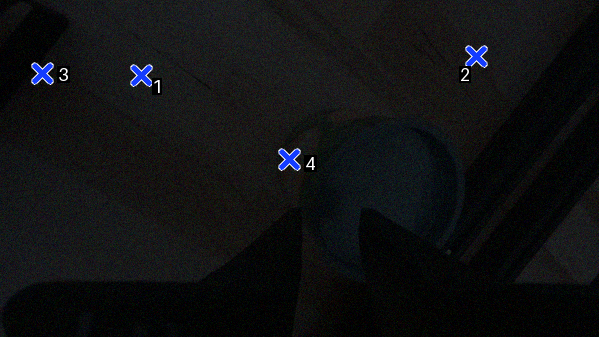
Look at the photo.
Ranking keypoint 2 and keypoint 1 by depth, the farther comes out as keypoint 2.
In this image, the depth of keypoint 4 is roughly 142 millimeters.
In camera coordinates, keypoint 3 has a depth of 119 millimeters.
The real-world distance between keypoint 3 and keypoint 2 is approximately 219 millimeters.
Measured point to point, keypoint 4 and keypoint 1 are 73 millimeters apart.
